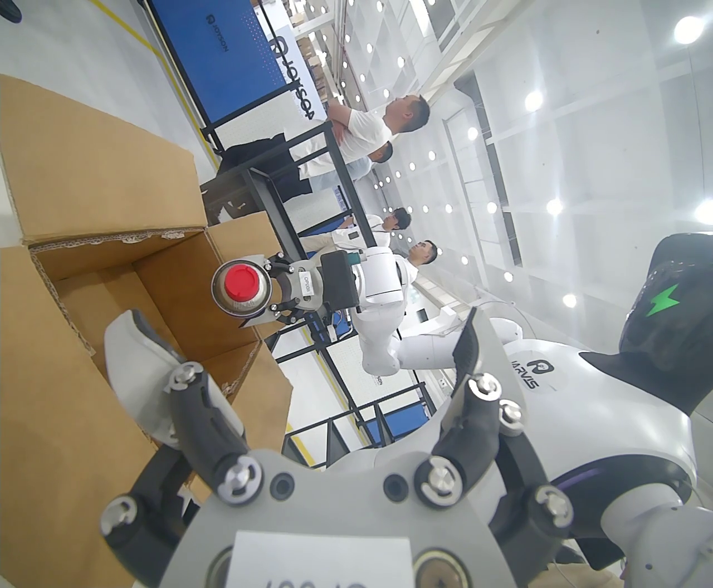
Between the spray can located at (x=241, y=283) and the surface at (x=273, y=74), which is further from where the shot was taken?
surface at (x=273, y=74)
What's the depth of the surface at (x=337, y=389) in this frame (meters)? Number only.
3.5
Please give distance of the spray can located at (x=241, y=283) from the surface at (x=185, y=470). [meters] Number only.
0.2
How far does the surface at (x=209, y=123) lie from the point of view of this shot (meters)? Number only.
2.7
Which of the surface at (x=123, y=197) and the surface at (x=185, y=470) is at the greater distance from the camera?
surface at (x=123, y=197)
Compare the depth of the surface at (x=149, y=304) and the surface at (x=581, y=44). Which is farther?
surface at (x=581, y=44)
